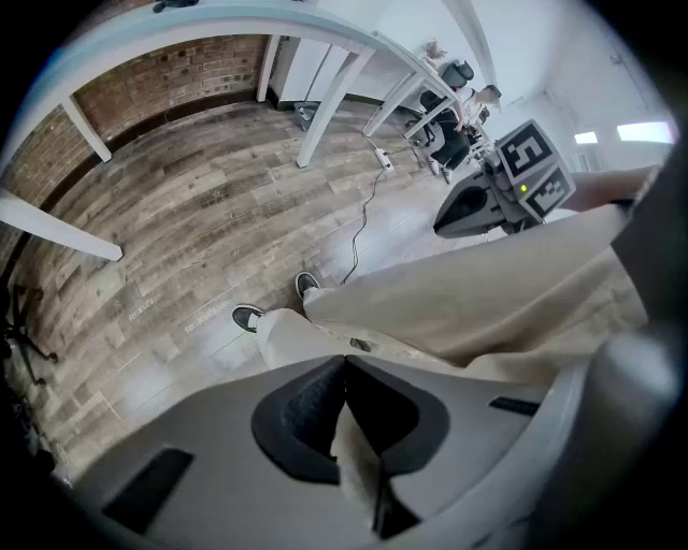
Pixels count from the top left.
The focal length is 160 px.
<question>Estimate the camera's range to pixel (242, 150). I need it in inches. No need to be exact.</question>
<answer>34 in from the camera.</answer>
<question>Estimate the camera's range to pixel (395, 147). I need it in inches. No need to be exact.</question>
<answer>64 in from the camera.</answer>
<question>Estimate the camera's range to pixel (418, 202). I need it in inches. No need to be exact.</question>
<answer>61 in from the camera.</answer>
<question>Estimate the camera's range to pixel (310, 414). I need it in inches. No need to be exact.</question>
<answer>3 in from the camera.</answer>
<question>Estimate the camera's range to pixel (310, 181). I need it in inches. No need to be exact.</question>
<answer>41 in from the camera.</answer>
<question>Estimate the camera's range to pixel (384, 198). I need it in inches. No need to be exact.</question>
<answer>53 in from the camera.</answer>
